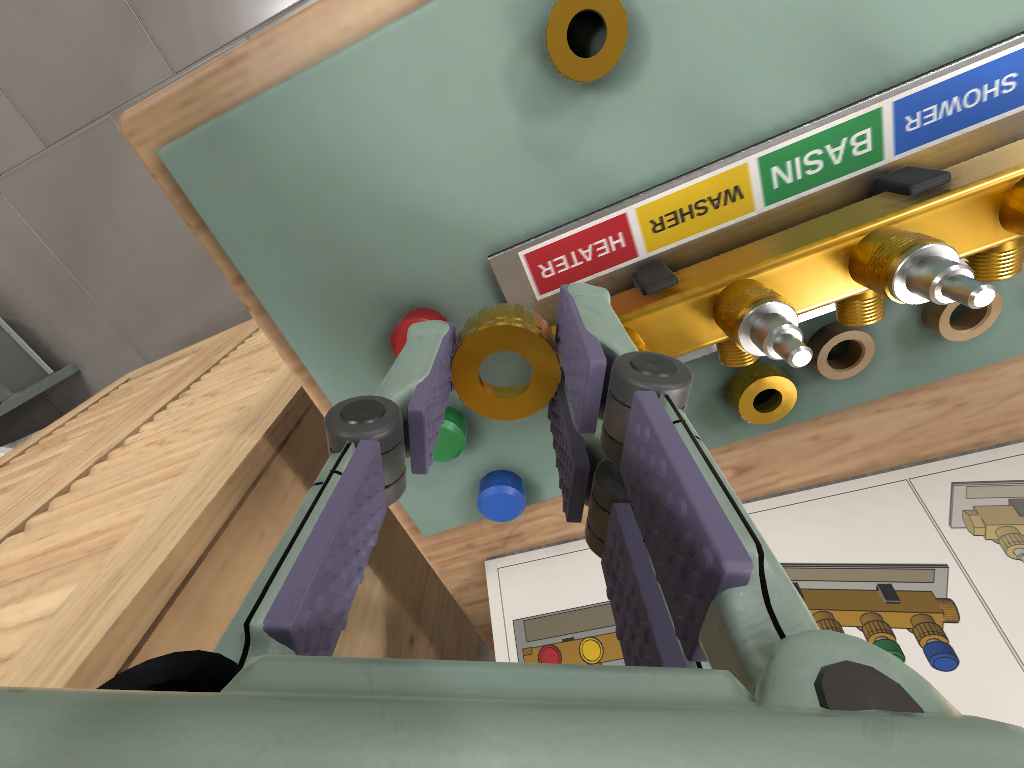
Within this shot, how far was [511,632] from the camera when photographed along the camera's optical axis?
319mm

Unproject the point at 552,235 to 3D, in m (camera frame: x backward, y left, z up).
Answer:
(-0.228, -0.019, 0.070)

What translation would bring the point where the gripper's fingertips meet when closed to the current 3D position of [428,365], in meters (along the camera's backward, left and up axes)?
(0.015, 0.018, 0.004)

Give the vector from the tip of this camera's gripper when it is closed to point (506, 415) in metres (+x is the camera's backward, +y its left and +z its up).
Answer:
(-0.010, -0.001, -0.010)

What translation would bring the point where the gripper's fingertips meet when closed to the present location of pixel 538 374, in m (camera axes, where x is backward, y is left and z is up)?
(-0.004, -0.009, 0.002)

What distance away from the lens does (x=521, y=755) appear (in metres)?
0.032

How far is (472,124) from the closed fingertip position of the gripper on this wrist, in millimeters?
138

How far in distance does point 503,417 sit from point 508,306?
32 millimetres

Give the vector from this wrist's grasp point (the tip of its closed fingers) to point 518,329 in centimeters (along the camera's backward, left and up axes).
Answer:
(0.3, -0.4, 1.4)

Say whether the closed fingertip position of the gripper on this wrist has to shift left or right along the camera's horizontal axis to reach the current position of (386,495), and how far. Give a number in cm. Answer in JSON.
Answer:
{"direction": "left", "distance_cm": 2.3}

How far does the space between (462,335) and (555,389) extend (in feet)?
0.099

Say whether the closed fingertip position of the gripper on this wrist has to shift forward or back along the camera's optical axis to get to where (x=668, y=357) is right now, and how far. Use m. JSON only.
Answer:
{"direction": "back", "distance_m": 0.036}

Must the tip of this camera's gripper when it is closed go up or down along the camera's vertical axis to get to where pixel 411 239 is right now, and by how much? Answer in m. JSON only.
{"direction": "up", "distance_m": 0.069}

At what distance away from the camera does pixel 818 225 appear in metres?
0.206

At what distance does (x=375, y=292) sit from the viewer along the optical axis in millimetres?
248

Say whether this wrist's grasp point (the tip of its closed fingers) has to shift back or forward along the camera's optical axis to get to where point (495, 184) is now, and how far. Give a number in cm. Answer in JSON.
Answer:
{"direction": "forward", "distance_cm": 9.2}

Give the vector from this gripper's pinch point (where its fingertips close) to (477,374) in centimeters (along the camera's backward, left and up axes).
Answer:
(-0.4, 0.7, 0.2)

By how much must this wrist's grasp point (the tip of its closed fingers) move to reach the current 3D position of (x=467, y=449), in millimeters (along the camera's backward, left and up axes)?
(-165, 25, -41)

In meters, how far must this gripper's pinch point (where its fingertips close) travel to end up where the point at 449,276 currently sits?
0.128

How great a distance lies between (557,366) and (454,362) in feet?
0.093
